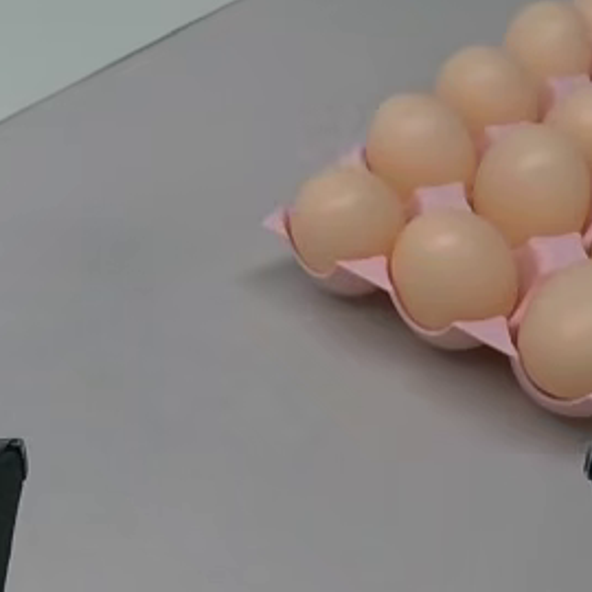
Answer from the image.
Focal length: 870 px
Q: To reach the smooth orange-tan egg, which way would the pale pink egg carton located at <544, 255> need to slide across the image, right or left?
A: left
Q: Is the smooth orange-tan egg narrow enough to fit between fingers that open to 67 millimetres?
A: yes
